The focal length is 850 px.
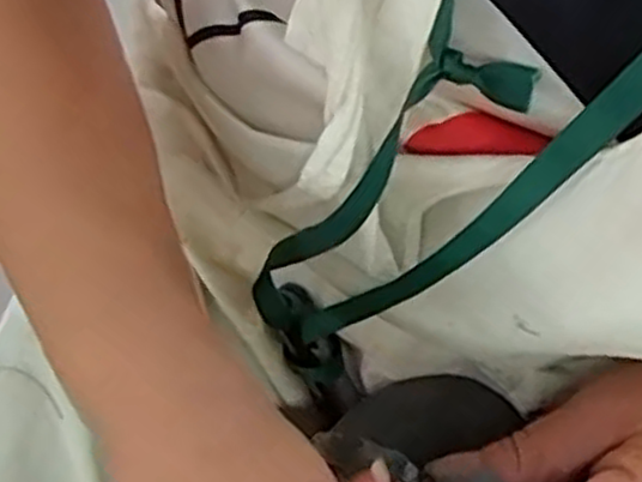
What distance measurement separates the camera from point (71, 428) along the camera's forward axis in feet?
1.035

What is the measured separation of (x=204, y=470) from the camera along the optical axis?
203mm

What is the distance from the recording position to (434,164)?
241mm

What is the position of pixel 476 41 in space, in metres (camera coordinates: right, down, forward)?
(0.036, -0.046, 0.202)

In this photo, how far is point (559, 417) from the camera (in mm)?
283

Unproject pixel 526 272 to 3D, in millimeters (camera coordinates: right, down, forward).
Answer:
(58, 9, 242)

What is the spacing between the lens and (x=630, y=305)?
0.742ft

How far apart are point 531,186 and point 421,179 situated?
0.039 metres

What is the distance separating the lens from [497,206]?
22.0 centimetres

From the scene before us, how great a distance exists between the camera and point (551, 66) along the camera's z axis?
0.659 feet

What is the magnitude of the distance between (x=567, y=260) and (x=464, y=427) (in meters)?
0.109

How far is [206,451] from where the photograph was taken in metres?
0.205

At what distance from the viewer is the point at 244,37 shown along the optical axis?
0.909ft

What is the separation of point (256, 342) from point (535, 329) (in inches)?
5.12

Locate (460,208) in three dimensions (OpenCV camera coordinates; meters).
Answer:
(0.040, -0.009, 0.245)

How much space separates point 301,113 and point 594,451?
14.3 cm
